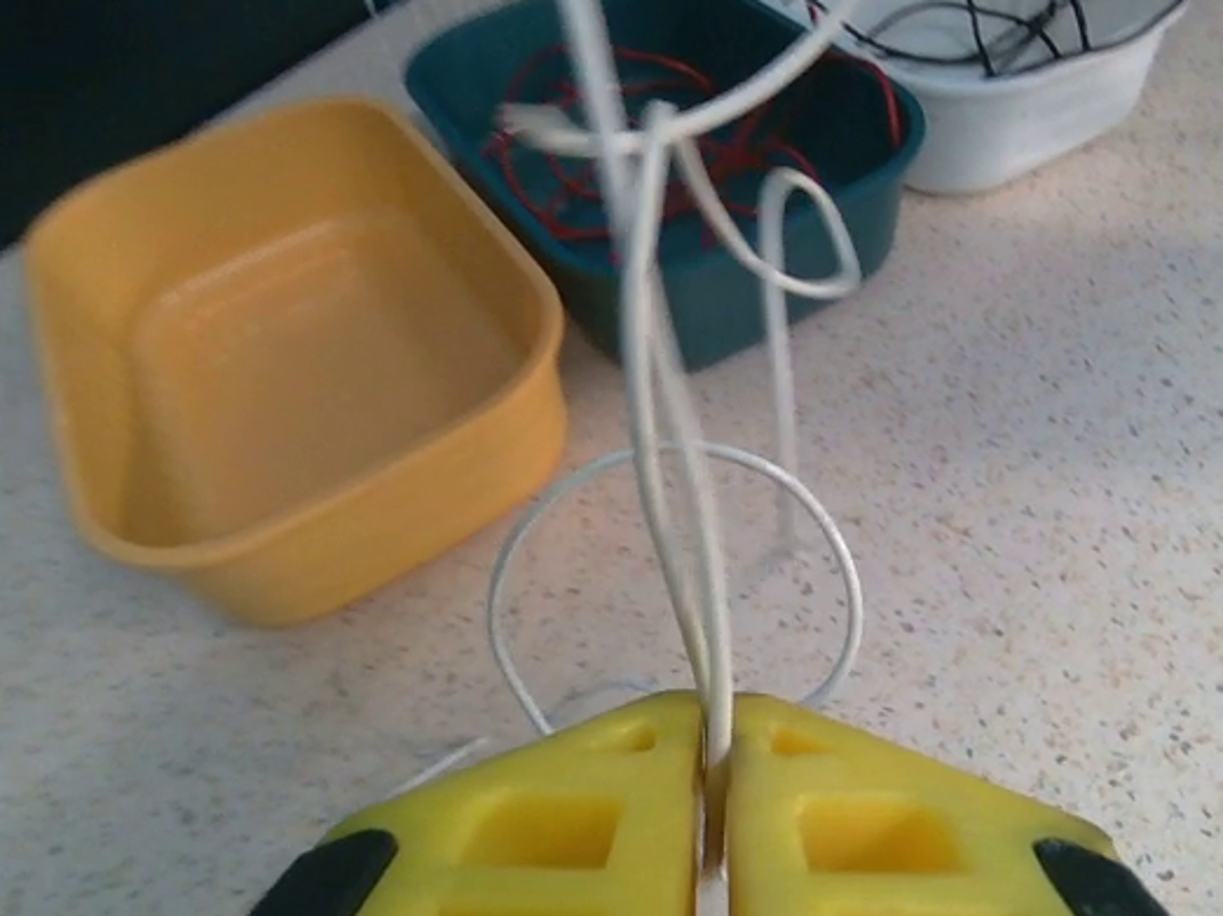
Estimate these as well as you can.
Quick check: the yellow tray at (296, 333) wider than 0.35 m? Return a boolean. False
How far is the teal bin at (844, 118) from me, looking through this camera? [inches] About 15.7 in.
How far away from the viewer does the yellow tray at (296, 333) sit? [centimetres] About 40.8 cm.
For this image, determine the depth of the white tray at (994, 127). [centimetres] About 38.5 cm.
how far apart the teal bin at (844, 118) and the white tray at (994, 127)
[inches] About 2.5 in.
